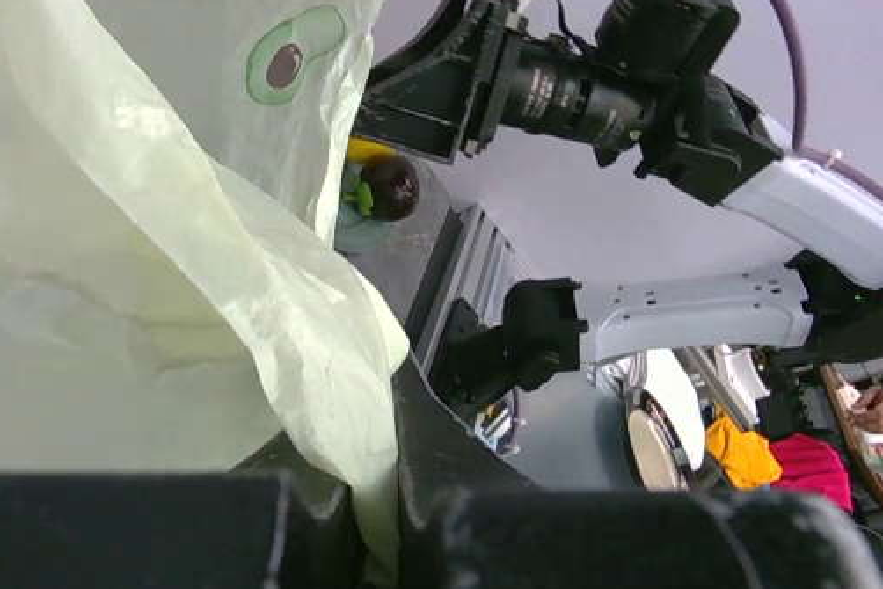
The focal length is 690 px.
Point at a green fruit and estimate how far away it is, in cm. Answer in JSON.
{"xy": [280, 58], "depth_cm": 15.2}
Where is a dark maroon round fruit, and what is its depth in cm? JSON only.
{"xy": [389, 174], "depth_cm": 67.3}
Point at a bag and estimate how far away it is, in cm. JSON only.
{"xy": [92, 51], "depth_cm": 7.9}
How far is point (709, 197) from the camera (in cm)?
46.6
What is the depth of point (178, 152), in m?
0.079
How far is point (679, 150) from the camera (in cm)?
43.4
